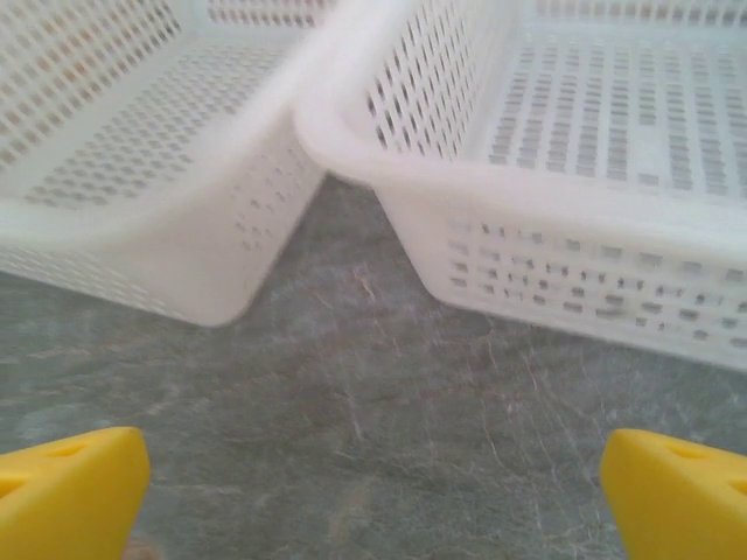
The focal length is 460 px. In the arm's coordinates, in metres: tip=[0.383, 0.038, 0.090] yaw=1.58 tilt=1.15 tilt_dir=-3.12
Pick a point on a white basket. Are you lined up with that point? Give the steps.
White basket: at (549, 146)
Going straight down, the gripper lands at: (388, 535)
Error right in the picture ≈ 0.101 m
Error up in the picture ≈ 0.198 m
Picture right, in the arm's axes = (cos(yaw), sin(yaw)) = (cos(1.58), sin(1.58)) = (-0.009, 1.000)
Picture up, in the arm's axes = (-sin(yaw), cos(yaw)) = (-1.000, -0.009)
Move = error right × picture right + error up × picture up = 0.101 × (-0.009, 1.000) + 0.198 × (-1.000, -0.009) = (-0.199, 0.099) m
Goal = tip + move = (0.383, 0.038) + (-0.199, 0.099) = (0.184, 0.137) m
Length of the move = √((-0.199)² + 0.099²) = 0.222 m
Lined up (within 0.02 m)? 0.222 ≥ 0.02, so no
